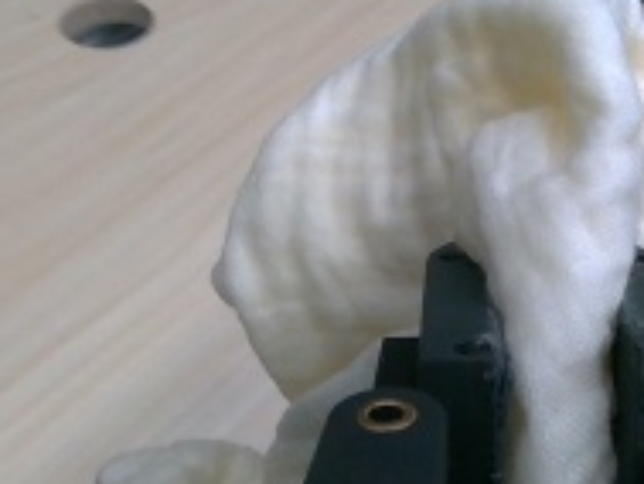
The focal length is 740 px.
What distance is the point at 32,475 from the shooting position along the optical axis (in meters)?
0.287

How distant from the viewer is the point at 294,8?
46.8cm

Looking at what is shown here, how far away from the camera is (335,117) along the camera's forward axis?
0.421ft

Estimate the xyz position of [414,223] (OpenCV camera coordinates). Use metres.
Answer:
(0.015, -0.003, 0.115)

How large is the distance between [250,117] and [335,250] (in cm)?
29.4

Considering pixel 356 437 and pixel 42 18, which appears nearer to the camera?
pixel 356 437

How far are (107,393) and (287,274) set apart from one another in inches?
8.03

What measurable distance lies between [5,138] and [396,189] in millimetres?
324

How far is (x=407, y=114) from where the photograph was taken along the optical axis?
0.115 m

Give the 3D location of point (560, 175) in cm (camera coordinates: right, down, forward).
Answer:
(2.9, -0.8, 8.6)

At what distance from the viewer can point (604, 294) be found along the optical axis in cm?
8.2

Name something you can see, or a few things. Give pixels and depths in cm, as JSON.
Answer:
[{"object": "cloth", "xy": [553, 185], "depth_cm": 8.6}]

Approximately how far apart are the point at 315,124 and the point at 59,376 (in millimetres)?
218

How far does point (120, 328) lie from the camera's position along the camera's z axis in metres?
0.324

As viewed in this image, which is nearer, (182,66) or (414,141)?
(414,141)

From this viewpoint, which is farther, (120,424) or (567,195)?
(120,424)

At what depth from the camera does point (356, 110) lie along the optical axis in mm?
126

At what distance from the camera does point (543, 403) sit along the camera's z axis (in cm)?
8.1
